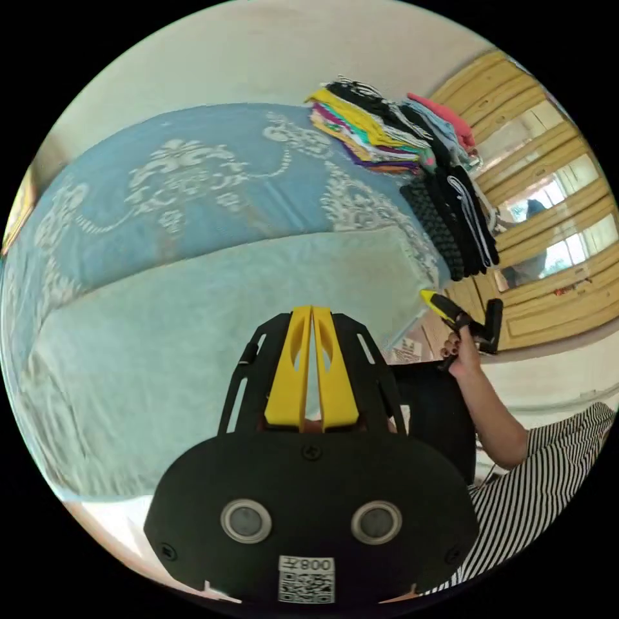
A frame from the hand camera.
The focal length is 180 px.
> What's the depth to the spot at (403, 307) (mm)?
417 mm
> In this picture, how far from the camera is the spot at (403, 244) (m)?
0.521 m
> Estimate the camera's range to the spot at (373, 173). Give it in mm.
594 mm
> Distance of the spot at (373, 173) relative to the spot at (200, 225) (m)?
0.698 m
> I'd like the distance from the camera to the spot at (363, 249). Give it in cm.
42.8 cm
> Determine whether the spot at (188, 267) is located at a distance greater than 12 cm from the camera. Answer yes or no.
yes
